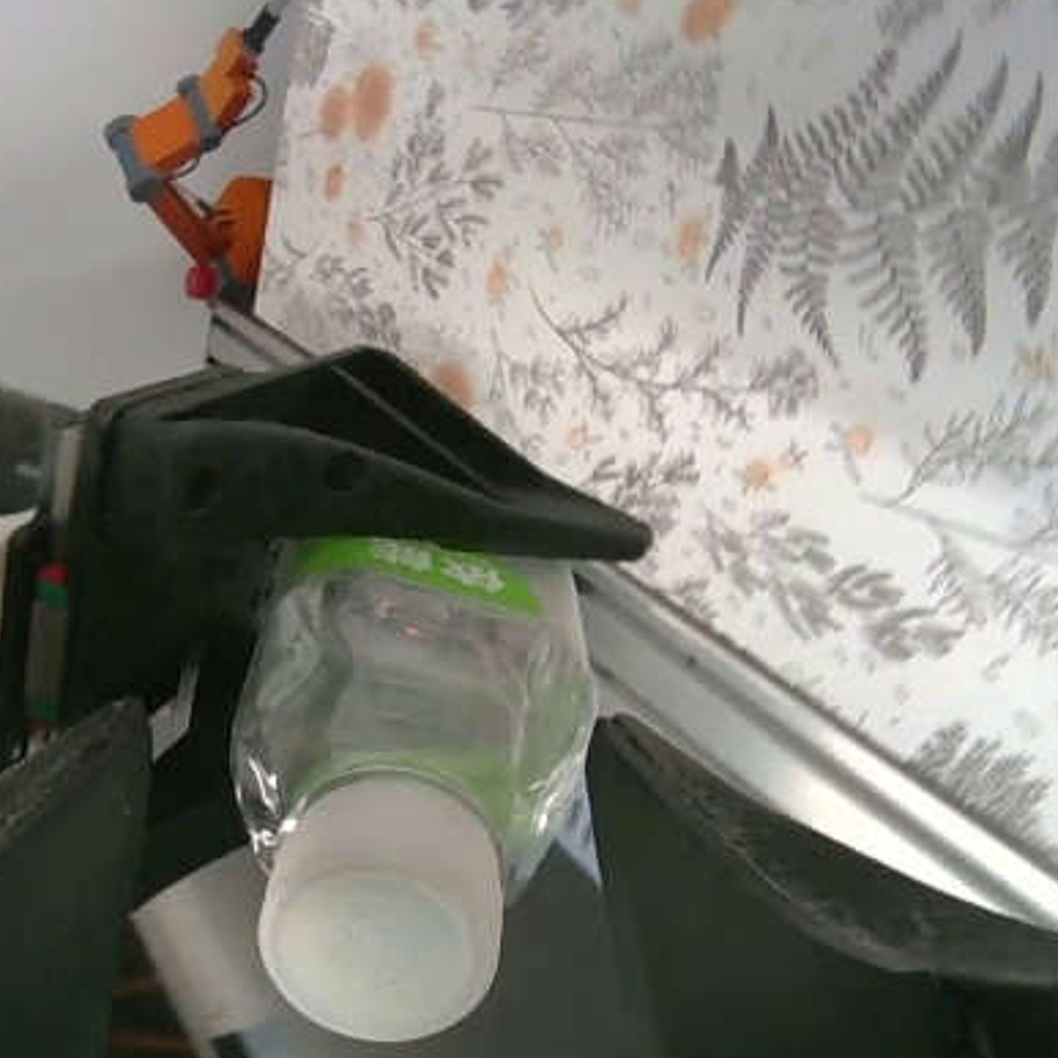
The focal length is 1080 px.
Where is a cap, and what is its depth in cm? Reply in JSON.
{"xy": [384, 895], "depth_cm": 14.9}
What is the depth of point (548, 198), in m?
0.476
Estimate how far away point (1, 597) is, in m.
0.187
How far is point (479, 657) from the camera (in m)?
0.188
